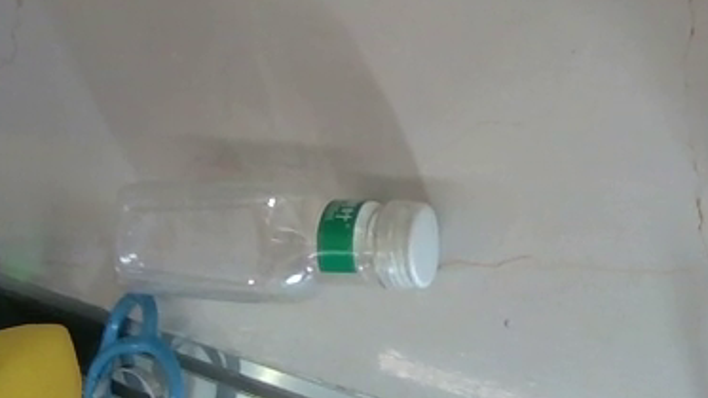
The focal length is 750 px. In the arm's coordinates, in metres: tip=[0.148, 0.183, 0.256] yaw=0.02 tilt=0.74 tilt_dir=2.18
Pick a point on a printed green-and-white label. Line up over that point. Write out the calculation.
Printed green-and-white label: pixel (335, 234)
Going straight down, the gripper lands at: (675, 249)
Gap right in the picture ~ -0.144 m
Gap up in the picture ~ 0.005 m
Picture right, in the arm's axes = (cos(yaw), sin(yaw)) = (cos(0.02), sin(0.02)) = (1.000, 0.020)
Picture up, in the arm's axes = (-sin(yaw), cos(yaw)) = (-0.020, 1.000)
Move = gap right * picture right + gap up * picture up = -0.144 * (1.000, 0.020) + 0.005 * (-0.020, 1.000) = (-0.144, 0.002) m
Target = tip + move = (0.148, 0.183) + (-0.144, 0.002) = (0.004, 0.185) m
Distance to move = sqrt((-0.144)**2 + 0.002**2) = 0.144 m
Lined up before moving (within 0.02 m)? 0.144 >= 0.02, so no
